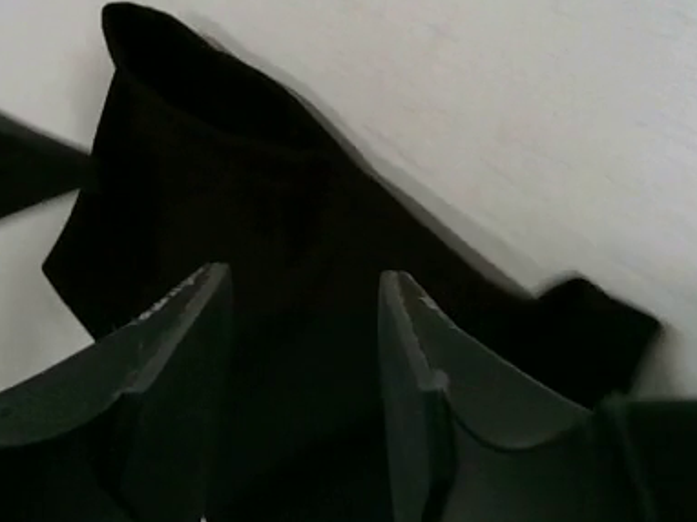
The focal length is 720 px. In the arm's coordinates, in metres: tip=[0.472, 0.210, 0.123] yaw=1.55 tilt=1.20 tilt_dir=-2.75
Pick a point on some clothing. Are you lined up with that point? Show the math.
Clothing: at (218, 165)
Where the gripper would land, going straight down: (543, 293)
Error right in the image: about -0.166 m
Error up in the image: about 0.062 m
Image right, in the arm's axes = (cos(yaw), sin(yaw)) = (cos(1.55), sin(1.55)) = (0.021, 1.000)
Image up, in the arm's axes = (-sin(yaw), cos(yaw)) = (-1.000, 0.021)
Move = error right * image right + error up * image up = -0.166 * (0.021, 1.000) + 0.062 * (-1.000, 0.021) = (-0.065, -0.165) m
Target = tip + move = (0.472, 0.210) + (-0.065, -0.165) = (0.407, 0.045) m
Distance to move = sqrt((-0.065)^2 + (-0.165)^2) = 0.177 m
Lined up (within 0.02 m)? 0.177 >= 0.02, so no
